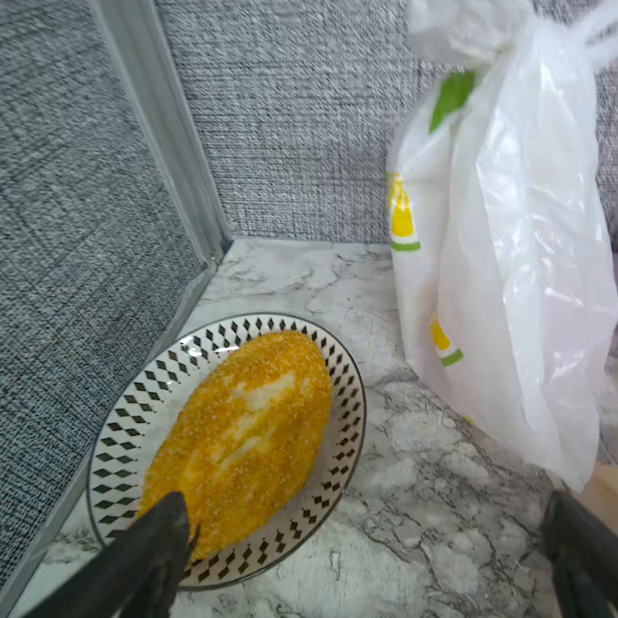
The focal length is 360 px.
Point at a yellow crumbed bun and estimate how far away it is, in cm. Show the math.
Location: (238, 452)
Endpoints: (190, 397), (299, 489)
Size in pixels = √((299 - 190)² + (489 - 397)²) = 143 px
Actual size ≈ 9.6 cm
Depth = focal length · actual size / size in pixels = 360 · 9.6 / 143 = 24.2 cm
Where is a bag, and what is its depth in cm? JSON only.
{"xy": [500, 239], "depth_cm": 20.4}
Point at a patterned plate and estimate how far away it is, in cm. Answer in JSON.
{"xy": [138, 425], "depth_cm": 29.7}
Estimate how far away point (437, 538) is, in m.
0.25
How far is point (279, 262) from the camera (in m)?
0.46
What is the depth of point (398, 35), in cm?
38.4
